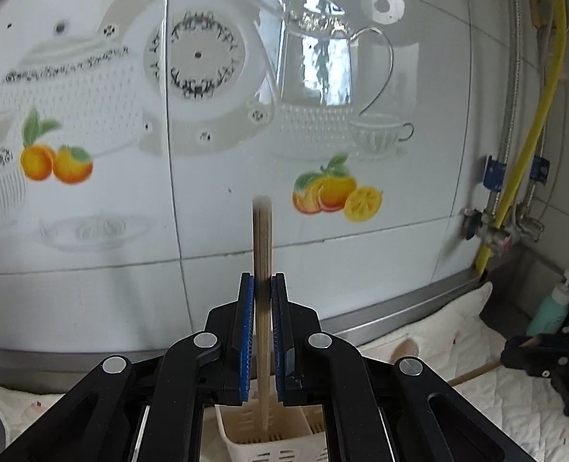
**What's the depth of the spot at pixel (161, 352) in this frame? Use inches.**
10.9 inches.

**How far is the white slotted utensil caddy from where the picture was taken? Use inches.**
7.5 inches.

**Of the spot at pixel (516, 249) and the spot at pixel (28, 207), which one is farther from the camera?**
The spot at pixel (516, 249).

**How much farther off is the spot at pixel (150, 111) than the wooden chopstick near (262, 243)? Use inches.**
2.5 inches.

